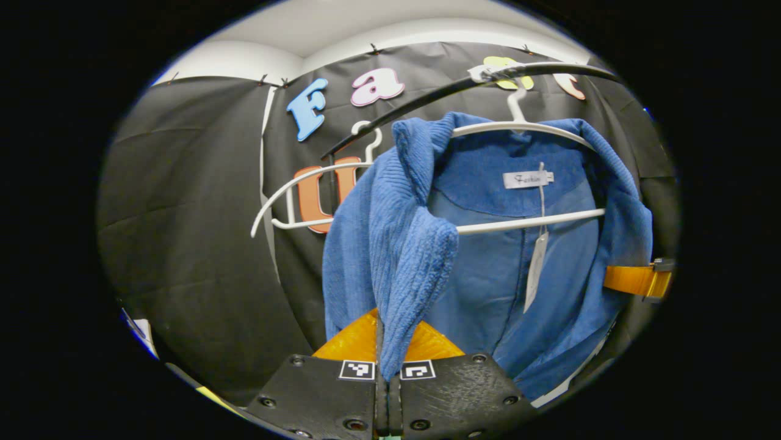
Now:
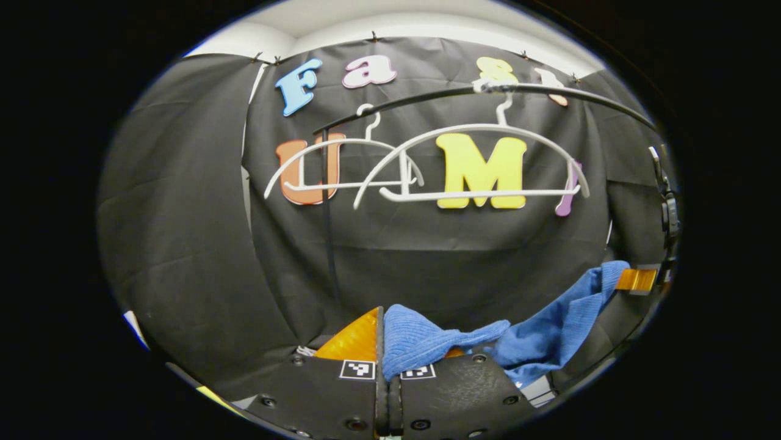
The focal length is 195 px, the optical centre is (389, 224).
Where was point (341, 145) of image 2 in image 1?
[357, 171]
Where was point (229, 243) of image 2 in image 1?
[251, 269]
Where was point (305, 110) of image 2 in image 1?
[318, 134]
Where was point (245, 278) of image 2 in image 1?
[268, 303]
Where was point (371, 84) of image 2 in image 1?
[380, 100]
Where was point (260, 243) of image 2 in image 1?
[284, 269]
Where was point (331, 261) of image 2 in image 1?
hidden
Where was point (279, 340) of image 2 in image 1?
hidden
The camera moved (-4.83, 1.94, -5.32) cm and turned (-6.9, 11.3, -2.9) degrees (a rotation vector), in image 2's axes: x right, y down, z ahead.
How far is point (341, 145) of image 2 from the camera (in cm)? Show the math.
Match in image 1: (357, 171)
Lens distortion: too large to triangulate
Depth ~ 61.9 cm
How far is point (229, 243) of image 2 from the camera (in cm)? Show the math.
Match in image 1: (251, 269)
Lens distortion: too large to triangulate
Depth ~ 56.7 cm
